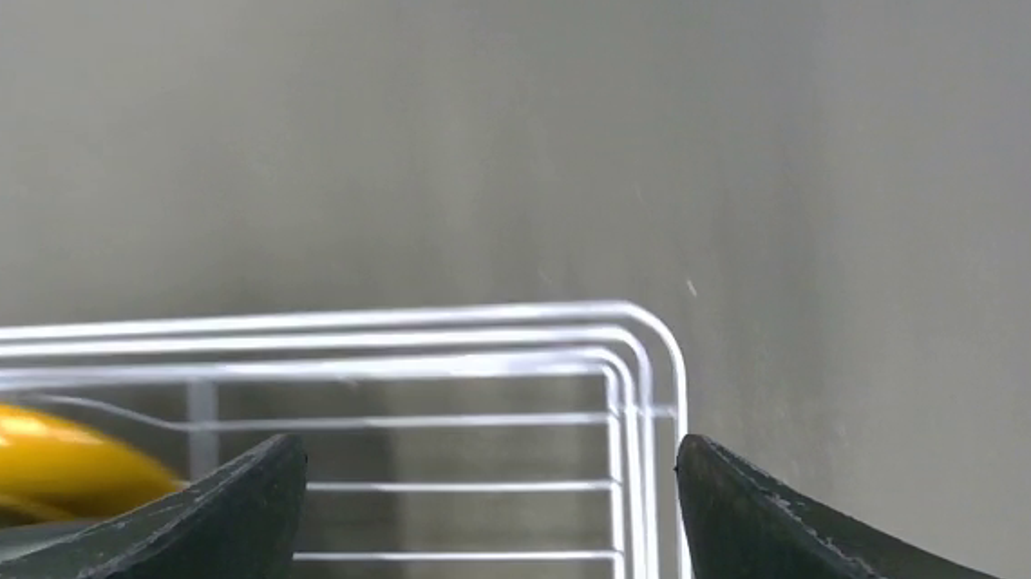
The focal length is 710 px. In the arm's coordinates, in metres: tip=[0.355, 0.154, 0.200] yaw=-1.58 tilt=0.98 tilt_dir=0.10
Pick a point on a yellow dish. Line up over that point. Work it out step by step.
Yellow dish: pixel (8, 464)
Spot straight below the gripper: (556, 435)
Gap right in the image ≈ -0.185 m
Gap up in the image ≈ -0.011 m
Image right, in the arm's axes = (cos(yaw), sin(yaw)) = (cos(-1.58), sin(-1.58)) = (-0.009, -1.000)
Image up, in the arm's axes = (-sin(yaw), cos(yaw)) = (1.000, -0.009)
Move = gap right × image right + gap up × image up = -0.185 × (-0.009, -1.000) + (-0.011) × (1.000, -0.009) = (-0.009, 0.185) m
New position = tip + move = (0.355, 0.154) + (-0.009, 0.185) = (0.346, 0.339) m
Distance to move = √((-0.009)² + 0.185²) = 0.185 m
Lined up already (within 0.02 m)? 0.185 ≥ 0.02, so no
